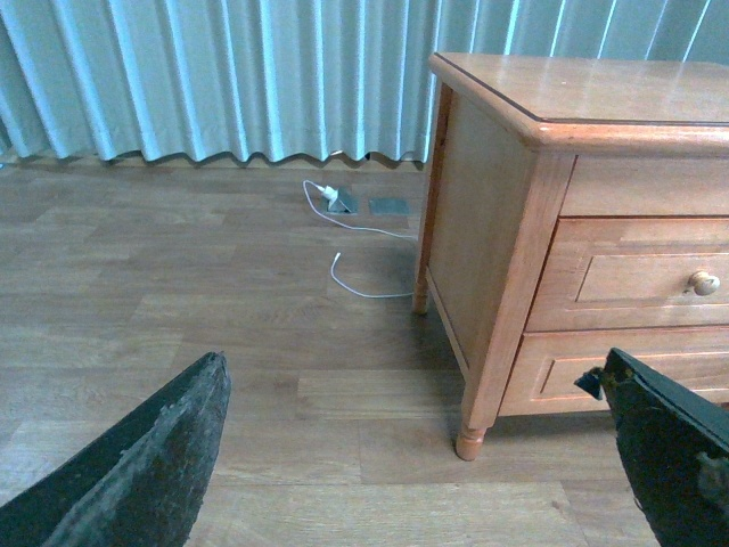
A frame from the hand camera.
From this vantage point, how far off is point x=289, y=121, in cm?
About 161.9 centimetres

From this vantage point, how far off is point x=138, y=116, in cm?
About 153.7 centimetres

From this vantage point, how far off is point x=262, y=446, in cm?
About 70.4 centimetres

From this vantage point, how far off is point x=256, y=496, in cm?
About 63.4 centimetres

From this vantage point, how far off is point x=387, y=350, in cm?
About 89.5 centimetres

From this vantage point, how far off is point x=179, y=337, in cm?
About 90.4 centimetres

